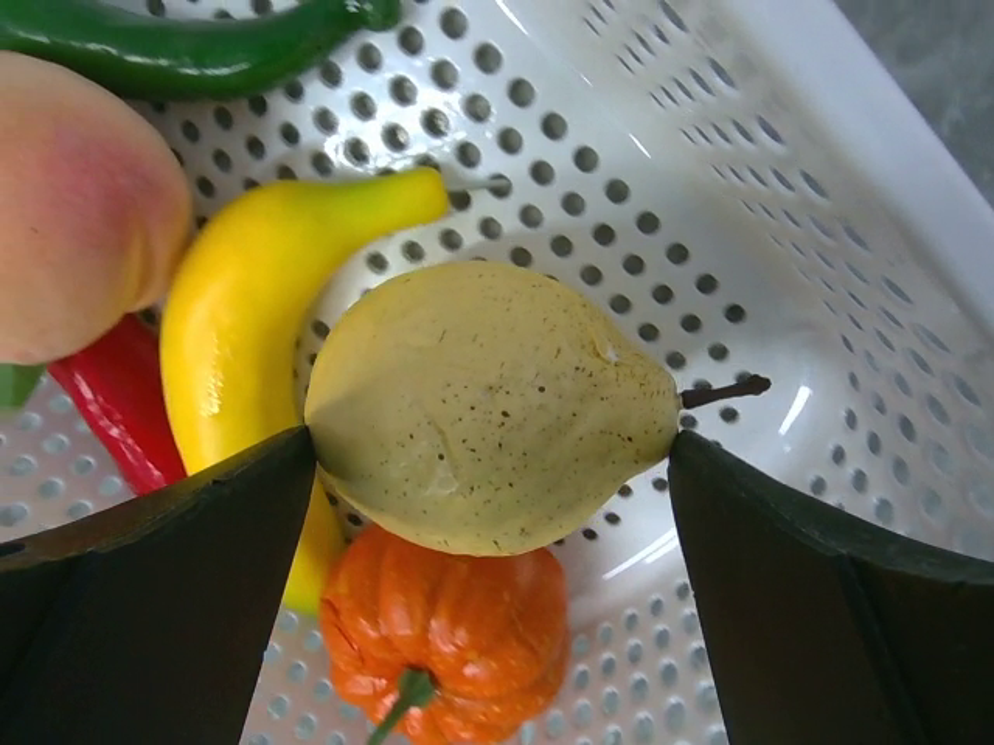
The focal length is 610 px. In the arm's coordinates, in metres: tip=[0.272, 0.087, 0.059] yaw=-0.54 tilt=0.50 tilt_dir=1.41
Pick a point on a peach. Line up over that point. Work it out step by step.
Peach: pixel (95, 190)
Where the gripper would land: (487, 444)
Offset right in the image ~ -0.088 m
Offset up in the image ~ 0.060 m
Image right, in the arm's axes = (cos(yaw), sin(yaw)) = (cos(-0.54), sin(-0.54)) = (0.858, -0.514)
Image up, in the arm's axes = (-sin(yaw), cos(yaw)) = (0.514, 0.858)
Move = offset right * image right + offset up * image up = -0.088 * (0.858, -0.514) + 0.060 * (0.514, 0.858) = (-0.045, 0.097) m
New position = tip + move = (0.272, 0.087) + (-0.045, 0.097) = (0.227, 0.184) m
Length of the move = sqrt((-0.045)**2 + 0.097**2) = 0.107 m
Lined up before moving (within 0.02 m)? 0.107 >= 0.02, so no
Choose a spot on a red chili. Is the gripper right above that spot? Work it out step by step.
Red chili: pixel (112, 379)
Where the gripper would land: (487, 444)
Offset right in the image ~ -0.125 m
Offset up in the image ~ 0.000 m
Image right, in the arm's axes = (cos(yaw), sin(yaw)) = (cos(-0.54), sin(-0.54)) = (0.858, -0.514)
Image up, in the arm's axes = (-sin(yaw), cos(yaw)) = (0.514, 0.858)
Move = offset right * image right + offset up * image up = -0.125 * (0.858, -0.514) + 0.000 * (0.514, 0.858) = (-0.107, 0.064) m
New position = tip + move = (0.272, 0.087) + (-0.107, 0.064) = (0.165, 0.151) m
Length of the move = sqrt((-0.107)**2 + 0.064**2) = 0.125 m
Lined up (within 0.02 m)? 0.125 >= 0.02, so no
